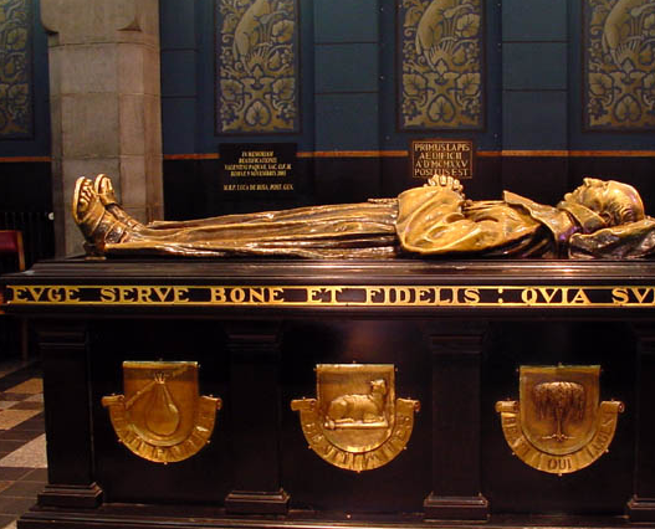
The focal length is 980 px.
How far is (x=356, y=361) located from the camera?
10.00 feet

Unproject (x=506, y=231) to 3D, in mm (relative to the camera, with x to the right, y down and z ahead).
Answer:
(575, -106, 3121)

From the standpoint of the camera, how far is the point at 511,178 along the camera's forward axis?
663cm

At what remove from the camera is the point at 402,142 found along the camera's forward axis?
6.83 m

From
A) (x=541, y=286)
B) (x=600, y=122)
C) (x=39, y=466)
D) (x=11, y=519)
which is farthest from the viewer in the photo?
(x=600, y=122)

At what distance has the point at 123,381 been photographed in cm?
318

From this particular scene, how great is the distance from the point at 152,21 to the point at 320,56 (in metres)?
1.20

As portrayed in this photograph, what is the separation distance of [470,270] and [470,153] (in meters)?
3.94

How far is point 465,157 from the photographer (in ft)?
22.2

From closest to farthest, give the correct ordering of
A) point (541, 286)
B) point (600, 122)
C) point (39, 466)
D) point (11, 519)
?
1. point (541, 286)
2. point (11, 519)
3. point (39, 466)
4. point (600, 122)

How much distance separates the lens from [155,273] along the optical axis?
305 cm

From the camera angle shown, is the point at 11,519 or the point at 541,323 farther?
the point at 11,519

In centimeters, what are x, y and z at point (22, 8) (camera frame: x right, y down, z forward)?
(-225, -190, 730)

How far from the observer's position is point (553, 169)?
657cm

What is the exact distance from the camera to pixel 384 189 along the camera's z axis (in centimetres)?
683

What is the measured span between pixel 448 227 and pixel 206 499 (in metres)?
1.18

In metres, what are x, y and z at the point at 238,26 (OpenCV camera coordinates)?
(-0.63, -1.69, 6.96)

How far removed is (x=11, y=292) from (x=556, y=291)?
1.69 metres

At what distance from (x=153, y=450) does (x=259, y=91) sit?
4.22 m

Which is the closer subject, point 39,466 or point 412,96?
point 39,466

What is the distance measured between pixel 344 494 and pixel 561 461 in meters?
0.69

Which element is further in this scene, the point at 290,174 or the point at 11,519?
the point at 290,174

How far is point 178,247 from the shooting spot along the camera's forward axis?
3.24 metres
